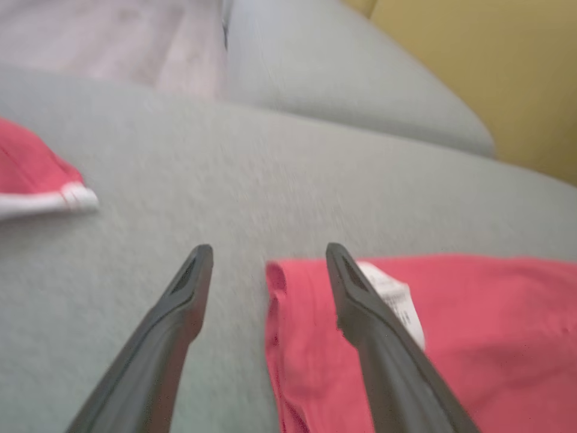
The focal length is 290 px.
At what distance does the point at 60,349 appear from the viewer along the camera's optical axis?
0.389 ft

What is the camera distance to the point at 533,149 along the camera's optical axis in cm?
67.1

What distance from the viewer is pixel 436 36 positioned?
38.63 inches

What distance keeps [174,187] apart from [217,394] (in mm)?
135

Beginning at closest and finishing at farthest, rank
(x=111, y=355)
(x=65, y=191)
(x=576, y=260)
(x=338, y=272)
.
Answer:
(x=338, y=272) → (x=111, y=355) → (x=65, y=191) → (x=576, y=260)

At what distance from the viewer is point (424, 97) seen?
643 mm

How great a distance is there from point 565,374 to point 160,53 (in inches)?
60.24

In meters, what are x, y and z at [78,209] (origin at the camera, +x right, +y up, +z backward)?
(-0.123, 0.004, -0.164)

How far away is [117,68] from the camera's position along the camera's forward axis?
41.80 inches

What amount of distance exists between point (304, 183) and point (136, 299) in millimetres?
157

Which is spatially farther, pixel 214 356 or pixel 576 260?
pixel 576 260

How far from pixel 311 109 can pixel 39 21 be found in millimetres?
1406

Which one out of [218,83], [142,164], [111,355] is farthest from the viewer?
[218,83]

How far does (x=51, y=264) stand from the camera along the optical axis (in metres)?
0.141

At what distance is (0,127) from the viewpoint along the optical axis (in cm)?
15.8

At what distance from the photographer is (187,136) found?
254 millimetres

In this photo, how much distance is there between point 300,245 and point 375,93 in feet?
1.578

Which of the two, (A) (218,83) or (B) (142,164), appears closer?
(B) (142,164)

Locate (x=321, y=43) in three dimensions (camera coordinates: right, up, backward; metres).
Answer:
(0.075, 0.390, -0.684)

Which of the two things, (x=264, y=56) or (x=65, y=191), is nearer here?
(x=65, y=191)

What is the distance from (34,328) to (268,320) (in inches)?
4.33

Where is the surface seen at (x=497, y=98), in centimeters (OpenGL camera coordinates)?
(51.1, 28.8, -75.1)

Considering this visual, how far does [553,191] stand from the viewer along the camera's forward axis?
44.7cm
